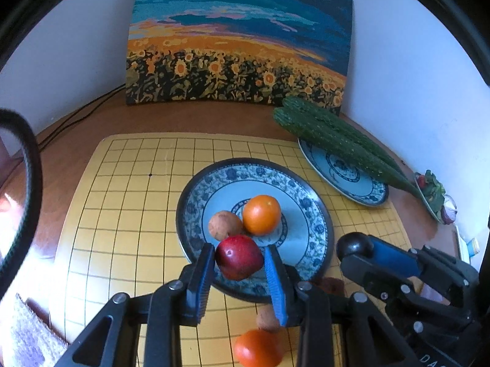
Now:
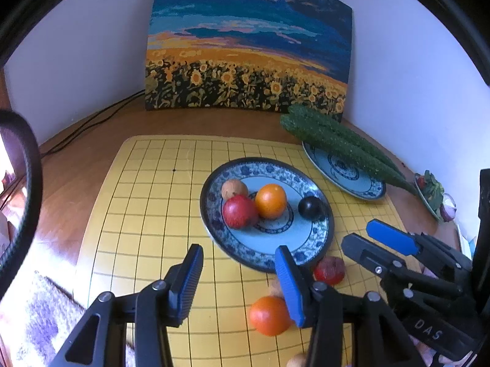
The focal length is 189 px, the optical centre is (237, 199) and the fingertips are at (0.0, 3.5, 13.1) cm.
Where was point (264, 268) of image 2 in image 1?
[251, 295]
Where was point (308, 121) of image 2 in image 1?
[304, 115]
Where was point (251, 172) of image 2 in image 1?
[239, 176]
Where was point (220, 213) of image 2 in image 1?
[200, 228]
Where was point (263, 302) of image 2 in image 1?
[251, 336]
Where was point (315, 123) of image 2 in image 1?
[312, 117]
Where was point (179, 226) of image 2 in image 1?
[154, 244]
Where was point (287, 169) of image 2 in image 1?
[280, 172]
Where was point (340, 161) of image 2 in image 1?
[340, 160]
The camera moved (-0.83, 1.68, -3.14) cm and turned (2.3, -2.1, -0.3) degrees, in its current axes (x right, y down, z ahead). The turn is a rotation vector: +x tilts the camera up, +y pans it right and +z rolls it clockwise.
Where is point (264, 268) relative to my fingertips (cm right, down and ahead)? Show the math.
In image 1: (251, 295)
Lens distortion: too large to triangulate
Estimated depth ≈ 15.1 cm
Right of the camera ≈ 2.2 cm
Down from the camera ≈ 5.7 cm
From the fingertips = (right, down, depth) − fingertips = (2.2, 5.7, 15.1) − (0.0, 3.5, 13.1) = (2.2, 2.2, 2.0) cm
Between the fingers? no
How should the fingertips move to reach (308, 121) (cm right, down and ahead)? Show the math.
In image 1: (304, 115)
Lens distortion: too large to triangulate
Estimated depth ≈ 26.0 cm
Right of the camera ≈ 10.9 cm
Down from the camera ≈ -12.2 cm
From the fingertips = (right, down, depth) − fingertips = (10.9, -12.2, 26.0) − (0.0, 3.5, 13.1) = (10.9, -15.7, 12.9) cm
Between the fingers? no
